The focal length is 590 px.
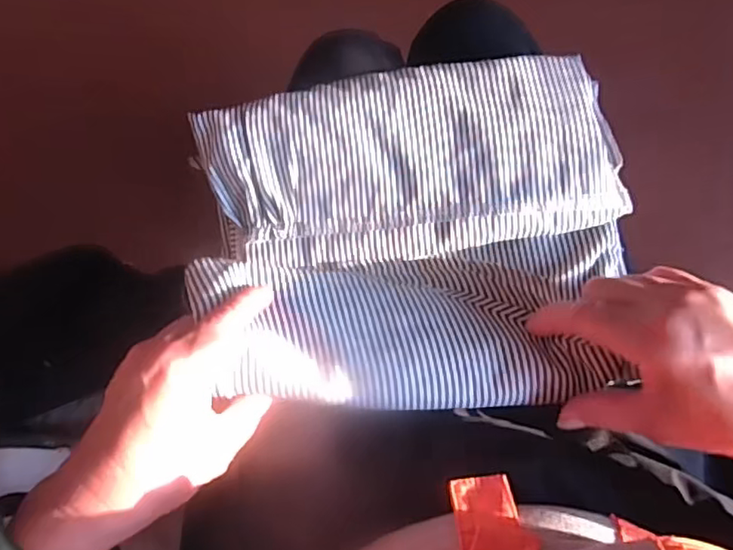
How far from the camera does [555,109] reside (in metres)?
0.379

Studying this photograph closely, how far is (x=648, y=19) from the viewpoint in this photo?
64.74 inches

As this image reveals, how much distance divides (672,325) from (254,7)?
184.1cm

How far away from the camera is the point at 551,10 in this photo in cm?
180.9

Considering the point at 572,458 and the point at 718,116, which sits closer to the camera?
the point at 572,458

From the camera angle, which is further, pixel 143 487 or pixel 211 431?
pixel 211 431

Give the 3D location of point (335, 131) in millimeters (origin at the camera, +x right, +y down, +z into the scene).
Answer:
(-20, -93, 386)

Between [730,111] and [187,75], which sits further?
[187,75]

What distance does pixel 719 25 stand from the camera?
1.511 m

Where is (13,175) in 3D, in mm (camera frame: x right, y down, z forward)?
(-942, -265, 1547)

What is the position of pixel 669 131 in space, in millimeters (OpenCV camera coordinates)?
(839, -398, 1688)

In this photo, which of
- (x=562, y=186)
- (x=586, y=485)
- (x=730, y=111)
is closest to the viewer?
(x=586, y=485)

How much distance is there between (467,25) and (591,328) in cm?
27.8

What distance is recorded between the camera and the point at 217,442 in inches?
11.56

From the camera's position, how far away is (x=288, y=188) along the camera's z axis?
1.267 feet

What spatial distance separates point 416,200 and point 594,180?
4.35 inches

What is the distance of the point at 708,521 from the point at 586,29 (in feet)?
5.636

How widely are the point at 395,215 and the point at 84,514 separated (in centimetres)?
24.1

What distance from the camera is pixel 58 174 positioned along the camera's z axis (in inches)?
63.91

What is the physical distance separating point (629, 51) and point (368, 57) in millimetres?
1548

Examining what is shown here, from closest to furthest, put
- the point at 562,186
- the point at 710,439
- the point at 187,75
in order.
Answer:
the point at 710,439, the point at 562,186, the point at 187,75

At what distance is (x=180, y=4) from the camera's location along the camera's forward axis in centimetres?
173.6

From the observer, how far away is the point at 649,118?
67.98 inches
